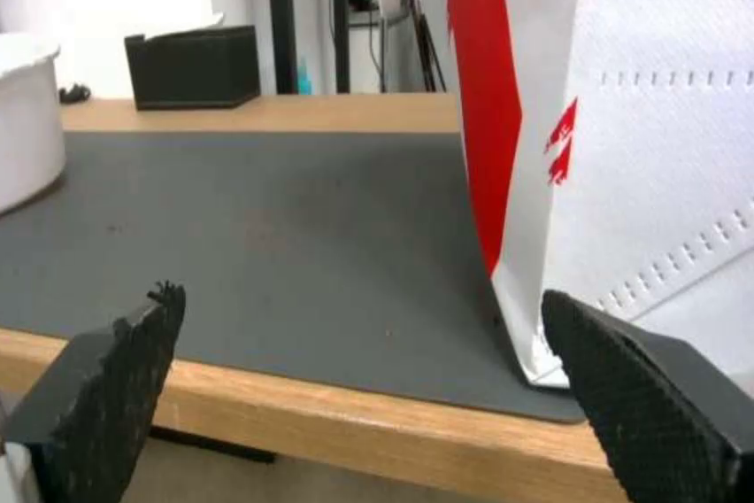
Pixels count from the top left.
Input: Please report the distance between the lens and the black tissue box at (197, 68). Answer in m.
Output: about 0.753 meters
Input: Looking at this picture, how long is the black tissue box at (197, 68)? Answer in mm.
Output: about 230 millimeters
